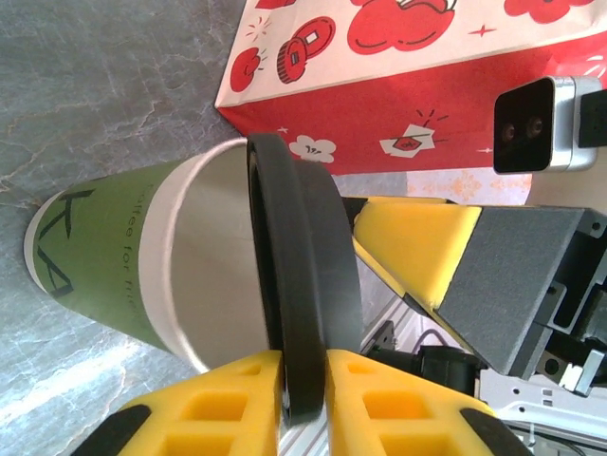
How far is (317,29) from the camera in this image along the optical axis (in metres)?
0.244

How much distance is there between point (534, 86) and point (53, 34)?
0.227 m

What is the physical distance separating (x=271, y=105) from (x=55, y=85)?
0.408 feet

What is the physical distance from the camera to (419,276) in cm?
12.0

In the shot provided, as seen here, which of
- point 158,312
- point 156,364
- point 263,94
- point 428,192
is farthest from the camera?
point 428,192

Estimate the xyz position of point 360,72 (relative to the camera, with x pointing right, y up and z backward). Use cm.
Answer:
(3.6, 9.0, -21.5)

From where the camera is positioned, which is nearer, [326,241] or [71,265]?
[326,241]

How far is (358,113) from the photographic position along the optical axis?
0.775 ft

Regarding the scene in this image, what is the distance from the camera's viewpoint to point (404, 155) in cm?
26.4

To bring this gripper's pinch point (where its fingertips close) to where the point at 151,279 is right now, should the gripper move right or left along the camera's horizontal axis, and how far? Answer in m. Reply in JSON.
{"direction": "left", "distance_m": 0.040}

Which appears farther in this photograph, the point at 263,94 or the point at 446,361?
the point at 446,361

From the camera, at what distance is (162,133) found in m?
0.233

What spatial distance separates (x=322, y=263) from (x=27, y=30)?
0.596 ft

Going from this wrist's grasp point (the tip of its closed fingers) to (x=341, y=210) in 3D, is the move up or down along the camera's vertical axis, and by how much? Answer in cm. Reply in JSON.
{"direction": "up", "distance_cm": 4.0}

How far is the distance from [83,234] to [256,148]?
0.244 ft

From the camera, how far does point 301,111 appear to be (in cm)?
24.9

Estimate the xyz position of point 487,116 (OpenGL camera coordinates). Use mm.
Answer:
(108, 65, -213)

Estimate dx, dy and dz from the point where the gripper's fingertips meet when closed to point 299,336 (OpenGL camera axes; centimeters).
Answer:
(-0.1, 1.2, 1.6)

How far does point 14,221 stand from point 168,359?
0.397 ft

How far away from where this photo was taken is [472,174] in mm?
703

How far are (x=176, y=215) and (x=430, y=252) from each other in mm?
78

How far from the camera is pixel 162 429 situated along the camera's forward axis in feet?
0.188

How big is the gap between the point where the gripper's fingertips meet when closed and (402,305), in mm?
630

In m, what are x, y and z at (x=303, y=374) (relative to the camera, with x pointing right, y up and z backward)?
(0.001, -0.031, -0.080)

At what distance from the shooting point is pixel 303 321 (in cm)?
7.7

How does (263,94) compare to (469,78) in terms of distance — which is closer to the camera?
(469,78)

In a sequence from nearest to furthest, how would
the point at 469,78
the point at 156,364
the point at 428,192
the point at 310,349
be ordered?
the point at 310,349, the point at 469,78, the point at 156,364, the point at 428,192
